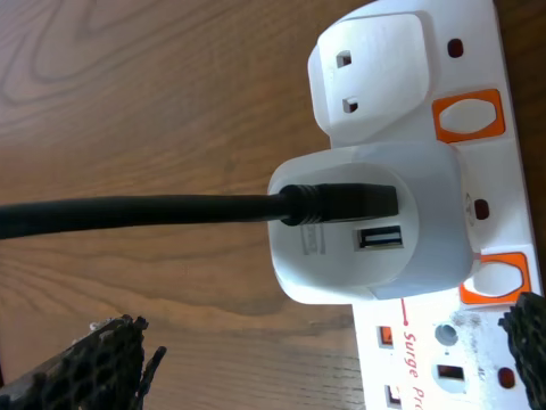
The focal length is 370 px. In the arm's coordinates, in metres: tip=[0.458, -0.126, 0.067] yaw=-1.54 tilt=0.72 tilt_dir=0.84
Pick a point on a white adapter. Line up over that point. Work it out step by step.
White adapter: pixel (361, 244)
Going straight down, the gripper lands at: (388, 299)
Error right in the image ≈ 0.005 m (as if seen from straight overhead; perspective puts the point's pixel left of the landing spot)
Error up in the image ≈ 0.024 m
Image right, in the arm's axes = (cos(yaw), sin(yaw)) = (cos(-1.54), sin(-1.54)) = (0.031, -1.000)
Image up, in the arm's axes = (-sin(yaw), cos(yaw)) = (1.000, 0.031)
Move = error right × image right + error up × image up = 0.005 × (0.031, -1.000) + 0.024 × (1.000, 0.031) = (0.024, -0.004) m
Target = tip + move = (0.458, -0.126) + (0.024, -0.004) = (0.482, -0.130) m
Length of the move = √(0.024² + (-0.004)²) = 0.024 m
Lined up before the move (within 0.02 m)? 0.024 ≥ 0.02, so no
